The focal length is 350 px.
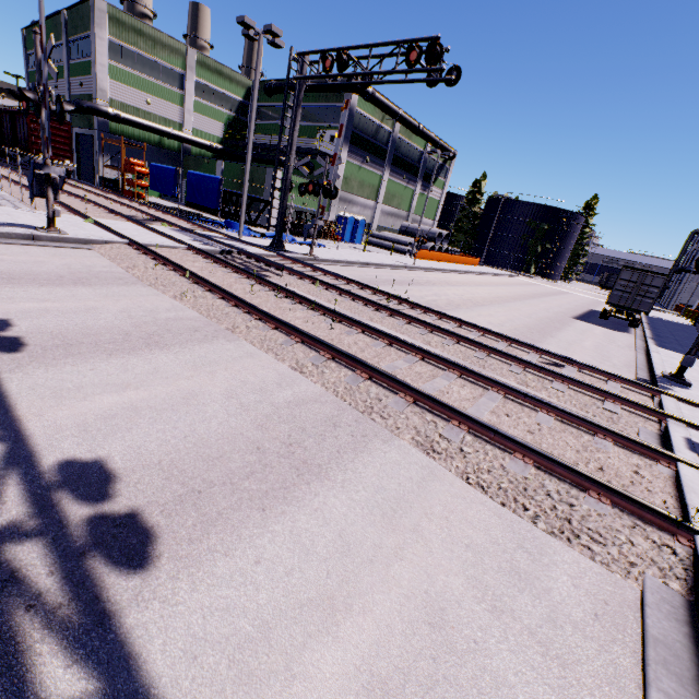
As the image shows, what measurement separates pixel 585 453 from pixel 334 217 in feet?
120

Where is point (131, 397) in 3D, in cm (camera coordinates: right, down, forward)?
(-277, 60, 445)

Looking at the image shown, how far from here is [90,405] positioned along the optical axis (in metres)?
4.12

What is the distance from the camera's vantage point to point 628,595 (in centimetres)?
328

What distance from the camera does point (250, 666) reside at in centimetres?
217

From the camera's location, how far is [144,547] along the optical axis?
2709 mm

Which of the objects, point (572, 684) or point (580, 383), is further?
point (580, 383)

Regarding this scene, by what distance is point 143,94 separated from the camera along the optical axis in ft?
113

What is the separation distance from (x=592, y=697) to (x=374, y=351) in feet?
19.6

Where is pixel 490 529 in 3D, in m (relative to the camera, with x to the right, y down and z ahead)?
(1.49, 1.89, 3.68)

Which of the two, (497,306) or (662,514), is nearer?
(662,514)

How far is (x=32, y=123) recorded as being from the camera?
29.6 m

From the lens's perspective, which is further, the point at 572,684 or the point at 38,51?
the point at 38,51

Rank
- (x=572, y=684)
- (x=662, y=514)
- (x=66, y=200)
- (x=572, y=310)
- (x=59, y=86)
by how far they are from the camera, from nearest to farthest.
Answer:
(x=572, y=684)
(x=662, y=514)
(x=66, y=200)
(x=572, y=310)
(x=59, y=86)

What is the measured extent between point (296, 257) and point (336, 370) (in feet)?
43.4

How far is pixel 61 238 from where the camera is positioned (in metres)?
10.8

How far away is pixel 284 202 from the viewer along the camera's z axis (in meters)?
18.1

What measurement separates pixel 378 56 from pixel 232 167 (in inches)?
956

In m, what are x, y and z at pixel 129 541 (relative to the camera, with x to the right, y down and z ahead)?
(-1.72, 1.50, 2.73)

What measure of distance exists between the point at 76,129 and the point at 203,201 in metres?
26.6

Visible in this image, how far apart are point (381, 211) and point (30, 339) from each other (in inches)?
1713

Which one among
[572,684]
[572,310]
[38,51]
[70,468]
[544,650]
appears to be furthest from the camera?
[572,310]

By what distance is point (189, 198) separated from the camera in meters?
24.2
